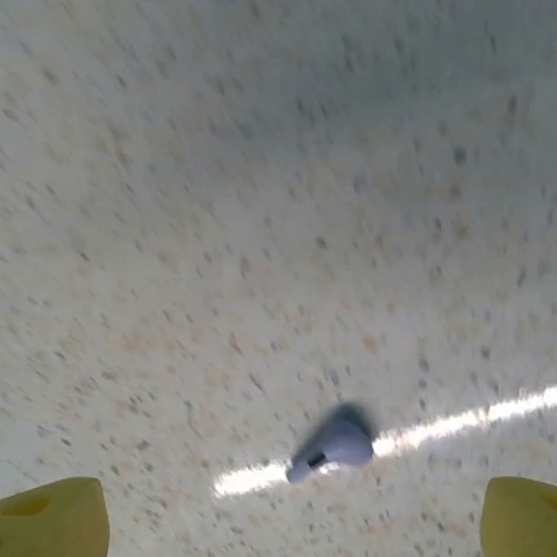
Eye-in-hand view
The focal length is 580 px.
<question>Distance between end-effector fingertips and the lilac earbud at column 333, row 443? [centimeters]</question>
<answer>around 9.2 cm</answer>
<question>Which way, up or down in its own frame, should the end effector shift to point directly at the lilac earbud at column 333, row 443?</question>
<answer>down</answer>
